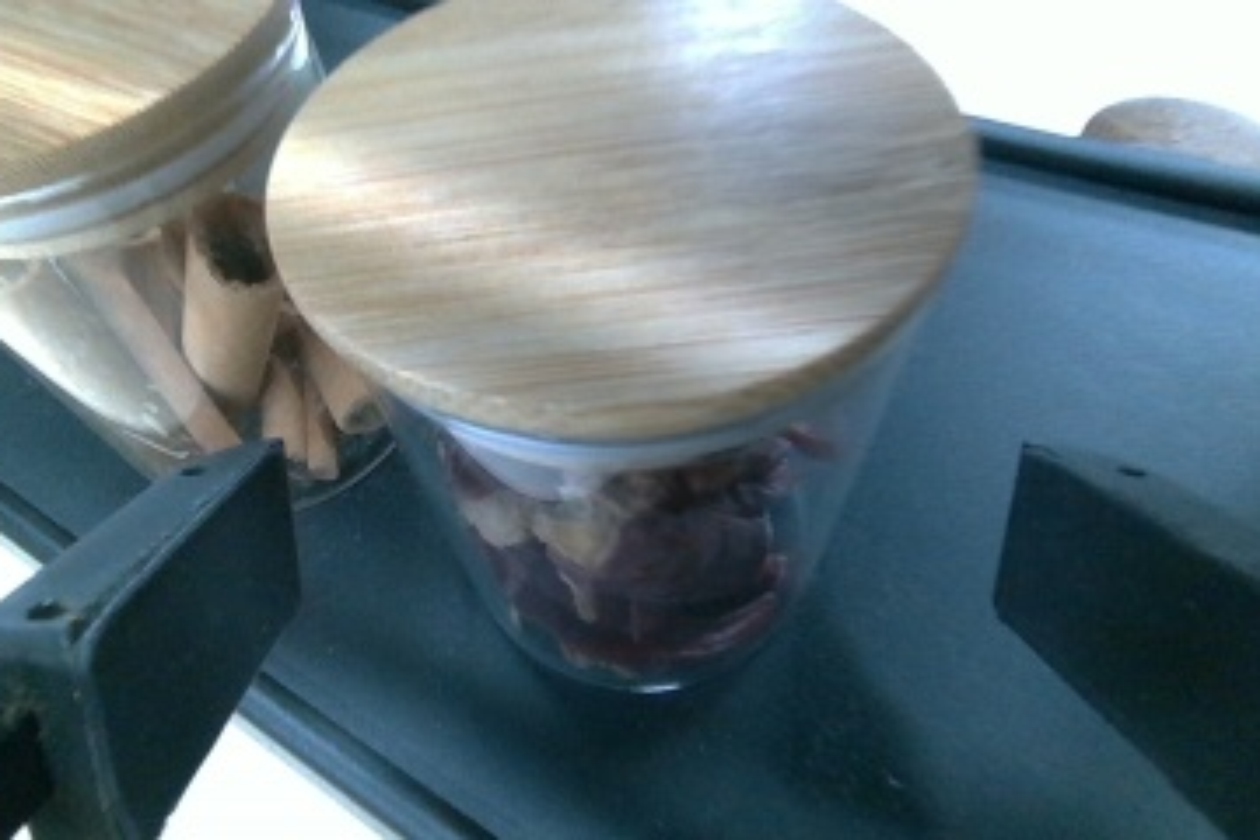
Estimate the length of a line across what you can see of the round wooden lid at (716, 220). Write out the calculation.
Actual size ~ 6.3 cm
Opposite edges: (271, 220), (964, 220)
Size in the image = 964 - 271 = 693 px
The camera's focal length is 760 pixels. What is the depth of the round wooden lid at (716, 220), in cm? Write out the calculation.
Distance = focal length * actual size / size in the image = 760 * 6.3 / 693 = 6.9 cm
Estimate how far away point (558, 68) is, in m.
0.082
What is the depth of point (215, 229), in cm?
10.3
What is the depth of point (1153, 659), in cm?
7.3
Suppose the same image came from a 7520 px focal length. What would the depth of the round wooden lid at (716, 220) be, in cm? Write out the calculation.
Distance = focal length * actual size / size in the image = 7520 * 6.3 / 693 = 68.4 cm
